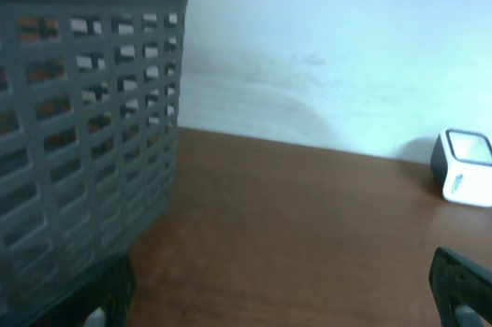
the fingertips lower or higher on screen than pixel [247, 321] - higher
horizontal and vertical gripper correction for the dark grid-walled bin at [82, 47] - 136 mm left, then 51 mm up
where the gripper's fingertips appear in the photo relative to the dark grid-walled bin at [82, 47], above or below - below
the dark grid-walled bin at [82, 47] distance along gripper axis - 145 mm
